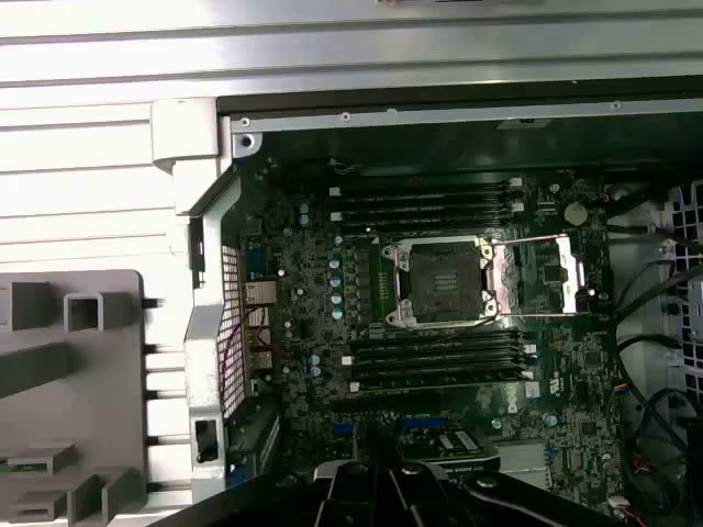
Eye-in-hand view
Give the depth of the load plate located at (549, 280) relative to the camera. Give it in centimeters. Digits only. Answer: 36.7
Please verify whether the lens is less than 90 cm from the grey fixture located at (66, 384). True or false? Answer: true
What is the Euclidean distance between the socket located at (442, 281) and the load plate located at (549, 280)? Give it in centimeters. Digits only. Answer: 9.3
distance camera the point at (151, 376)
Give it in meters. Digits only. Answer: 0.376
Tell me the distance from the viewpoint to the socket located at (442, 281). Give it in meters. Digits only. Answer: 0.362
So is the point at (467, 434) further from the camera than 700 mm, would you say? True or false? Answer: false
